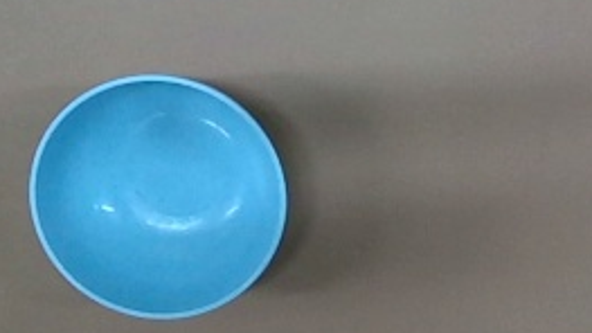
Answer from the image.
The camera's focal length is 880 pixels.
> Does dragging the blue bowl at pixel (156, 181) leftward take it away from the middle of the image?
(A) yes
(B) no
A
> Looking at this photo's reflection in a mirror, which side of the picture is the blue bowl at pixel (156, 181) on, left or right?
(A) left
(B) right
B
